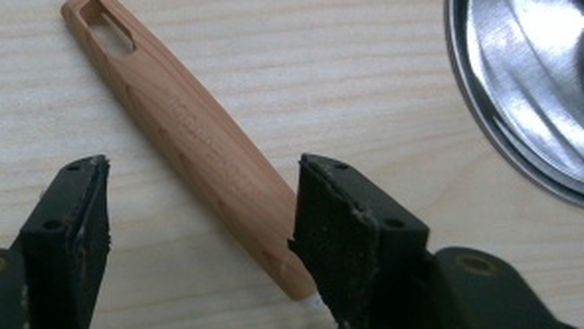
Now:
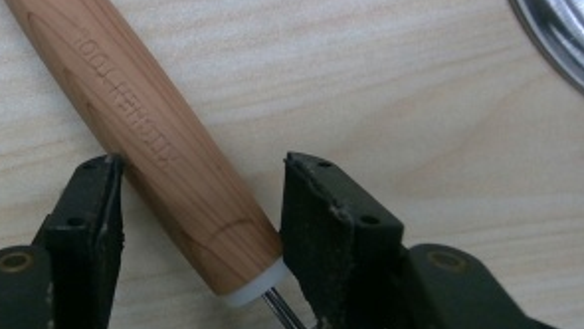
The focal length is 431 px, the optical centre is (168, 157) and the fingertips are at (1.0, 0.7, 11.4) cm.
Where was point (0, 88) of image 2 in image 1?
[85, 124]
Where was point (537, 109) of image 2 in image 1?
[487, 178]
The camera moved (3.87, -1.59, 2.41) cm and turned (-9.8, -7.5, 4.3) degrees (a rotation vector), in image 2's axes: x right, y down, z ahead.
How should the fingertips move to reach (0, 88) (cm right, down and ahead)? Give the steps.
Match in image 1: (85, 124)
Lens distortion: small
With the camera's turn undone = (85, 124) rotated by (9.8, 7.5, -4.3) degrees = (136, 54)
Shift in x = 136 - 0 = 136 px
Pixels from centre = 136 - 168 = -32 px
Depth = (focal length * move right - pixels from centre * move ahead) / shift = (431 * 3.87 - (-32) * 2.41) / 136 = (1667.97 - (-77.12)) / 136 = 1745.09 / 136 = 12.8 cm
Right of the camera = (x - centre x) * depth / focal length = (0 - 168) * 12.8 / 431 = -5.0 cm
Down from the camera = (y - centre y) * depth / focal length = (88 - 157) * 12.8 / 431 = -2.0 cm
Offset = (right, down, depth) - fingertips = (-5.0, -2.0, 12.8) - (1.0, 0.7, 11.4) = (-6.0, -2.7, 1.4) cm
Between the fingers? no
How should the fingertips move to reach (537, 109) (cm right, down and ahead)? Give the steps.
Match in image 1: (487, 178)
Lens distortion: small
With the camera's turn undone = (487, 178) rotated by (9.8, 7.5, -4.3) degrees = (587, 72)
Shift in x = 587 - 537 = 50 px
Pixels from centre = 587 - 168 = 419 px
Depth = (focal length * move right - pixels from centre * move ahead) / shift = (431 * 3.87 - 419 * 2.41) / 50 = (1667.97 - 1009.79) / 50 = 658.18 / 50 = 13.2 cm
Right of the camera = (x - centre x) * depth / focal length = (537 - 168) * 13.2 / 431 = 11.3 cm
Down from the camera = (y - centre y) * depth / focal length = (109 - 157) * 13.2 / 431 = -1.5 cm
Offset = (right, down, depth) - fingertips = (11.3, -1.5, 13.2) - (1.0, 0.7, 11.4) = (10.3, -2.2, 1.8) cm
Between the fingers? no
